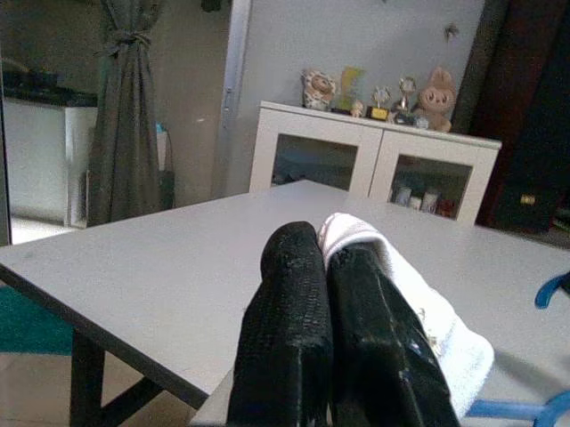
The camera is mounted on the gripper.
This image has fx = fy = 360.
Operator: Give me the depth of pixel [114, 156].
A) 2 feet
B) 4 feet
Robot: B) 4 feet
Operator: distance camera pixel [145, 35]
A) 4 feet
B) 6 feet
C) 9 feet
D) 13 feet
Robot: A) 4 feet
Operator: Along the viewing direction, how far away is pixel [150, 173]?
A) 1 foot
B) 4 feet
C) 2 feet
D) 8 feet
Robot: B) 4 feet
